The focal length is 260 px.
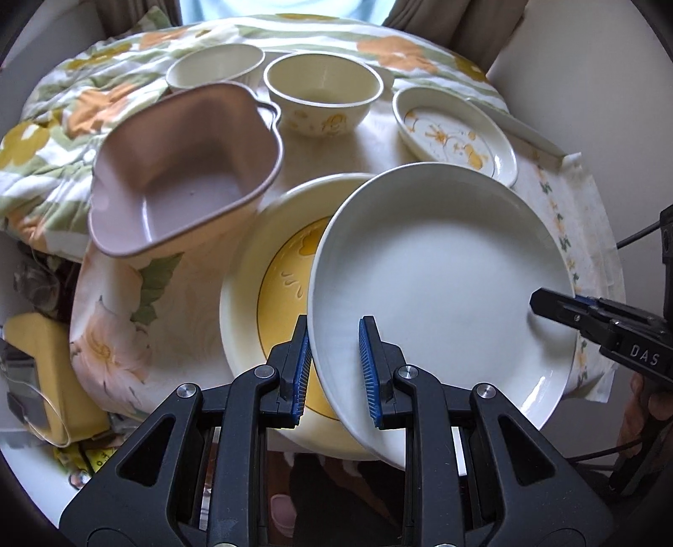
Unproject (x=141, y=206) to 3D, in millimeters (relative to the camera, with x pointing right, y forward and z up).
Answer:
(-167, 168, 43)

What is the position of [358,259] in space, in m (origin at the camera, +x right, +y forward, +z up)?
(0.010, 0.131, -0.001)

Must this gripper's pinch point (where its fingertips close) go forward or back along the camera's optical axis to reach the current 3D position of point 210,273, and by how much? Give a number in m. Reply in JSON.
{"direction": "forward", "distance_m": 0.033}

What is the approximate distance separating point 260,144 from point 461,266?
6.18 inches

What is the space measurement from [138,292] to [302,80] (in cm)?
24.6

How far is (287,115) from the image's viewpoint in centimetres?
18.8

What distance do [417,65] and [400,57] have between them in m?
0.063

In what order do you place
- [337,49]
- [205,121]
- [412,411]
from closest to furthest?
[412,411] → [205,121] → [337,49]

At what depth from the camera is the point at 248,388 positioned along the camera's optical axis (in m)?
0.067

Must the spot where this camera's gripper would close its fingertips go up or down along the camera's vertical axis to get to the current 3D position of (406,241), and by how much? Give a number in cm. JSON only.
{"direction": "up", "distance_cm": 4.4}

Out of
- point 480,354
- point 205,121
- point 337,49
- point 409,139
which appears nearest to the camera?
point 480,354

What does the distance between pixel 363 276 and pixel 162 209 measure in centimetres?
17.1

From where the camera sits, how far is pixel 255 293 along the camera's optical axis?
0.505 ft

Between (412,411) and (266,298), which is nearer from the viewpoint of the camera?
(412,411)

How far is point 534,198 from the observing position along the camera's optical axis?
0.875 feet

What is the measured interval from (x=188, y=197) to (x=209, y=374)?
13.8 centimetres

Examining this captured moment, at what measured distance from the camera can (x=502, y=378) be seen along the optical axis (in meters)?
0.123

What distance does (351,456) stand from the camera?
0.120 metres

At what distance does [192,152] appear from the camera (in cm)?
19.5

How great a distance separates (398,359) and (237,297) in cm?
10.1

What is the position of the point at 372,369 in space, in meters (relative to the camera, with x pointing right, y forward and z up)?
(0.011, 0.081, -0.038)

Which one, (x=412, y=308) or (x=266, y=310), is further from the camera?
(x=266, y=310)

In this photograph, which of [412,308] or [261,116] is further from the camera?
[261,116]

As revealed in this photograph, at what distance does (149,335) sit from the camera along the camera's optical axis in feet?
0.454

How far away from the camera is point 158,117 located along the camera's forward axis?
0.154m

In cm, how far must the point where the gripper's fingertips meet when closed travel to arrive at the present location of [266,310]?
4.9

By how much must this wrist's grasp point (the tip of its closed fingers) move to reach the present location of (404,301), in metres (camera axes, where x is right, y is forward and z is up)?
(0.035, 0.001, 0.012)
